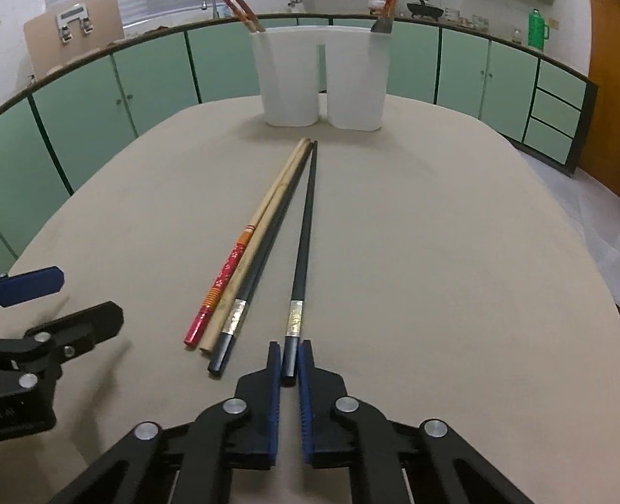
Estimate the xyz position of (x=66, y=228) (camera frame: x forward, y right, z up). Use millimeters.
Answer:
(208, -237, 30)

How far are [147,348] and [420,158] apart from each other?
0.880ft

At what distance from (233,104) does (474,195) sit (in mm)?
380

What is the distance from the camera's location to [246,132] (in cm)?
31.1

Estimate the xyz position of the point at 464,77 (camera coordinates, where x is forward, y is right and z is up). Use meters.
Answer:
(1.533, 1.103, 1.248)

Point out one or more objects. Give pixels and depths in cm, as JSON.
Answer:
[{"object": "white holder", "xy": [355, 82], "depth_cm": 25.9}, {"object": "black chopstick", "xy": [304, 238], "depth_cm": 17.1}]

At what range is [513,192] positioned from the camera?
21.8cm

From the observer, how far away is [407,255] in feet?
0.532

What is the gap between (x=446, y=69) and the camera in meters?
1.585

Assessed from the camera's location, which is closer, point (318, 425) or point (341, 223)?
point (318, 425)

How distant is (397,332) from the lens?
0.127 meters

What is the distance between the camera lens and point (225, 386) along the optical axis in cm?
11.0

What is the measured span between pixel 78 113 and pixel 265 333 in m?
1.437

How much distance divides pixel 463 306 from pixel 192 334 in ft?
0.454

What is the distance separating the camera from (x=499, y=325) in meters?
0.125

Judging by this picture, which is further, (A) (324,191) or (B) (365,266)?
(A) (324,191)

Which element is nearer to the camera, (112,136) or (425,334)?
(425,334)

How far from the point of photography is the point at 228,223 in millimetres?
189
